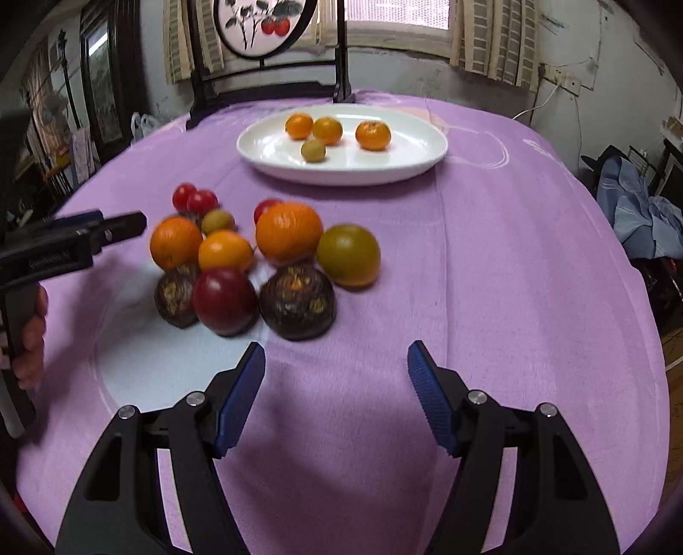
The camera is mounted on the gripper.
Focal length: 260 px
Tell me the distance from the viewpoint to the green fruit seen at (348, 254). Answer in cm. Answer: 15.0 centimeters.
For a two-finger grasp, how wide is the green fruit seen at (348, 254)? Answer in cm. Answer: 3.9 centimeters.
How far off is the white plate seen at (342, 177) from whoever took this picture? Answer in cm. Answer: 21.0 centimeters.
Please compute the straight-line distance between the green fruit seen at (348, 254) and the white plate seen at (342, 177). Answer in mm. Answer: 93 millimeters.
